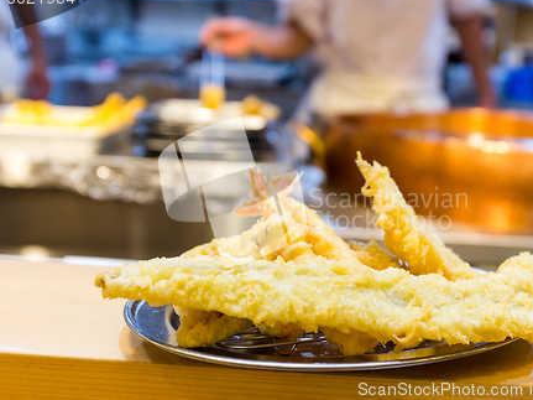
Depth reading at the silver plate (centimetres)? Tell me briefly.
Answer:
The camera is 47.6 cm from the silver plate.
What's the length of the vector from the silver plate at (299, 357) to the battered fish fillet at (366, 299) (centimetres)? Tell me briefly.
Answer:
I get 4.7 cm.
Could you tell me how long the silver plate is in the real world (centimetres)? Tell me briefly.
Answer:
That's around 20.1 cm.
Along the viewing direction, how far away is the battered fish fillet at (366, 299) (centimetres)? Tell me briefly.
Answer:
It's about 47.5 cm away.
